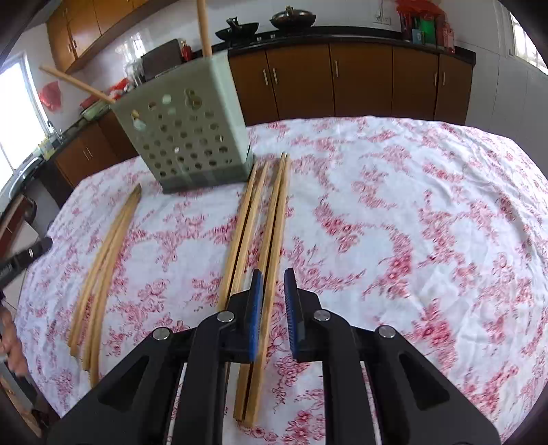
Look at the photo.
Tell me how far into the scene the spot at (x=239, y=106) sits, measured from the camera.
A. 12.8 inches
B. 8.0 inches
C. 5.1 inches
Answer: B. 8.0 inches
How far from the camera would you say the spot at (x=276, y=224) is?
A. 2.3 inches
B. 7.2 inches
C. 4.1 inches
D. 1.3 inches
Answer: B. 7.2 inches
Find the depth of the spot at (x=247, y=381).
A. 19.3 inches
B. 4.2 inches
C. 9.0 inches
Answer: B. 4.2 inches
Looking at this photo, what's the depth of the spot at (x=283, y=97)?
A. 46.1 inches
B. 89.8 inches
Answer: A. 46.1 inches
Would you say the spot at (x=171, y=152) sits under 4.1 inches away from the camera?
A. Yes
B. No
Answer: B. No
Checking: how far is the spot at (x=339, y=102) from my camera right now?
A. 45.8 inches
B. 20.9 inches
Answer: A. 45.8 inches
So how far away from us is the spot at (x=263, y=89) in this picture?
A. 87.0 inches
B. 44.7 inches
C. 330.5 inches
D. 169.6 inches
Answer: B. 44.7 inches
